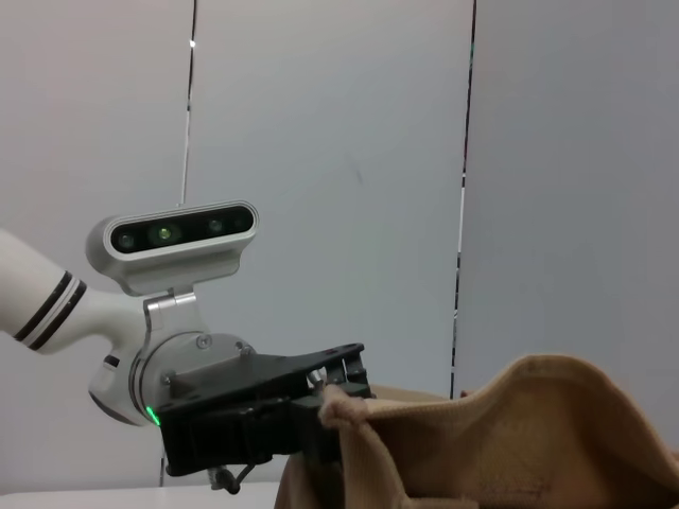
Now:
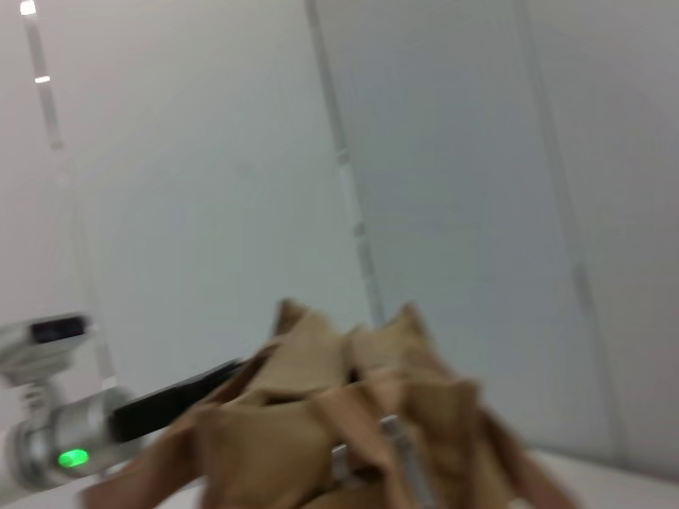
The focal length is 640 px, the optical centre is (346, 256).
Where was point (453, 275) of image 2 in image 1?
[559, 339]
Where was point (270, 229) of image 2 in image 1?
[375, 240]
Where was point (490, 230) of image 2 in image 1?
[615, 303]
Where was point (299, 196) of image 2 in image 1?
[414, 213]
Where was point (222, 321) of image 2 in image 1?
[305, 321]
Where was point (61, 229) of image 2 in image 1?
[176, 192]
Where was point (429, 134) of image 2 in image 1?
[571, 181]
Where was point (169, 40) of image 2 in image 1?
[324, 29]
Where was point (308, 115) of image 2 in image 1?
[444, 132]
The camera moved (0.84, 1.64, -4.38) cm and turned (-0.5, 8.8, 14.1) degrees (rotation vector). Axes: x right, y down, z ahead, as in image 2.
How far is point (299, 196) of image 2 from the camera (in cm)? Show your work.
Same point in image 1: (414, 213)
Lens distortion: small
With the camera's turn undone = (414, 213) rotated by (0.5, -8.8, -14.1) degrees = (303, 204)
Disparity in y = 204 - 196 = 8 px, too small to triangulate
Depth by eye ~ 97.1 cm
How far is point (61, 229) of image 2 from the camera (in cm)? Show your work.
Same point in image 1: (176, 192)
Lens distortion: small
With the camera's turn undone = (176, 192) rotated by (0.5, -8.8, -14.1) degrees = (54, 241)
Disparity in y = 241 - 229 = 12 px
Pixels from centre = 241 - 256 = -15 px
Depth = (focal length * move down - pixels from centre * move ahead) / disparity = (640 * 1.64 - (-15) * (-4.38)) / 12 = (1049.6 - 65.7) / 12 = 983.9 / 12 = 82.0 cm
